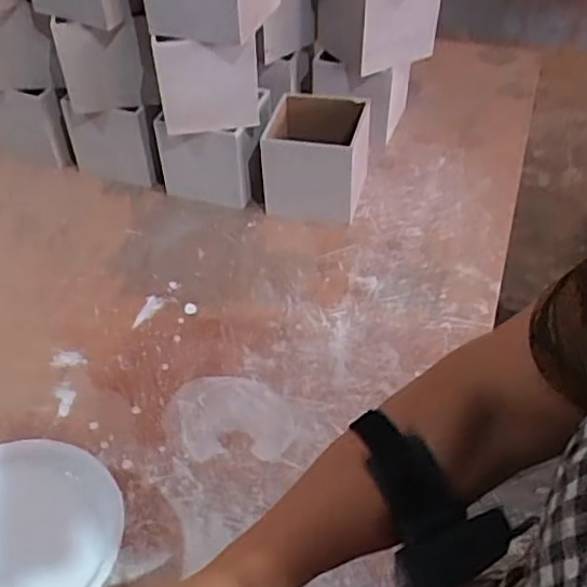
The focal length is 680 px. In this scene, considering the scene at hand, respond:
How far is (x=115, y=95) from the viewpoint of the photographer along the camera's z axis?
2.777 ft

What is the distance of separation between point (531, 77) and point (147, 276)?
27.31 inches

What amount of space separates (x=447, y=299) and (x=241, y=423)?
0.270 m

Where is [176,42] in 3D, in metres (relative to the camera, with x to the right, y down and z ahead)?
(-0.124, -0.262, 0.735)

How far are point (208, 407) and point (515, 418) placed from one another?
1.139 ft

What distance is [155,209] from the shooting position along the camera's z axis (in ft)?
2.912

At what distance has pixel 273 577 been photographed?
14.65 inches

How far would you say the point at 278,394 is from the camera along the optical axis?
0.667m

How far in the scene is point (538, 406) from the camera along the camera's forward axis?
0.375 metres

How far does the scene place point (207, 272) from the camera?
0.798 m

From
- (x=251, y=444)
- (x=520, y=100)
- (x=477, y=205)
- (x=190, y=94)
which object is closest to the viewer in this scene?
(x=251, y=444)

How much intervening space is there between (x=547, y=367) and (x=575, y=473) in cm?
8.3

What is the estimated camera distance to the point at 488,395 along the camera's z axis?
15.14 inches

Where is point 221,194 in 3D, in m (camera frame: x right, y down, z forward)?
(-0.093, -0.126, 0.882)

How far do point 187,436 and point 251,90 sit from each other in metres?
0.404

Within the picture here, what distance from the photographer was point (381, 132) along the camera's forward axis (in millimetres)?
935

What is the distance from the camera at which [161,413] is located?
65.4 centimetres

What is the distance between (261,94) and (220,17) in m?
0.165

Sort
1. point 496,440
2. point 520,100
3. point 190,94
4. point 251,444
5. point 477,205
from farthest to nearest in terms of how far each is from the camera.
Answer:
point 520,100 > point 477,205 > point 190,94 > point 251,444 > point 496,440

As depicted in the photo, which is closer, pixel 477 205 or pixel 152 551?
pixel 152 551

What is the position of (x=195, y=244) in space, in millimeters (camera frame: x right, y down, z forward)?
(-120, -59, 828)

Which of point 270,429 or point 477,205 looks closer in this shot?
point 270,429

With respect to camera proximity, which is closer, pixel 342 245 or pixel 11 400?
pixel 11 400
